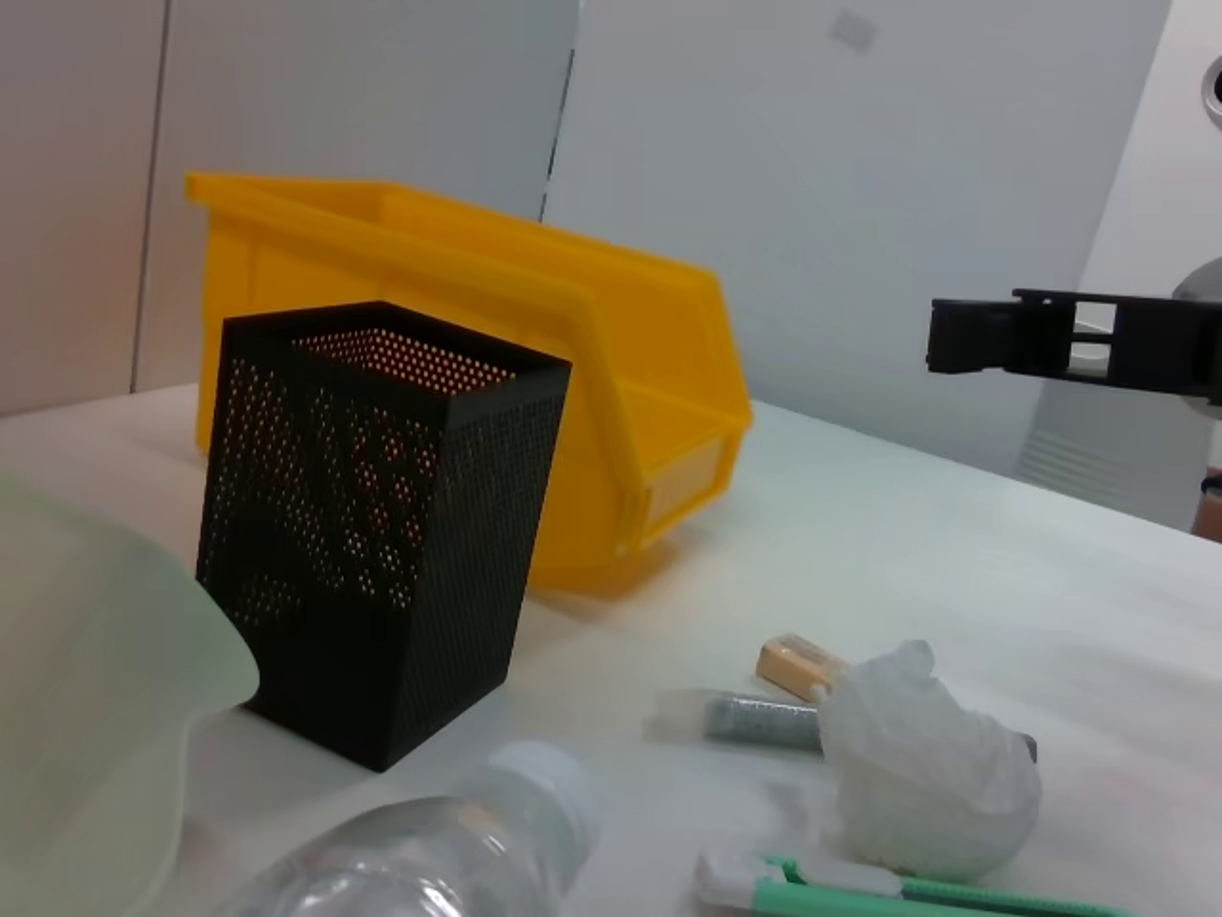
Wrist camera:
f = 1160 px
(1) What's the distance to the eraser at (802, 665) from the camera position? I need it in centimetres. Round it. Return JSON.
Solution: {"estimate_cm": 41}
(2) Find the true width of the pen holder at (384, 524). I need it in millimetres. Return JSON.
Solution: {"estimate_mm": 97}
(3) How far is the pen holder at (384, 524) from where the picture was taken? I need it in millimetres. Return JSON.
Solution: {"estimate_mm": 302}
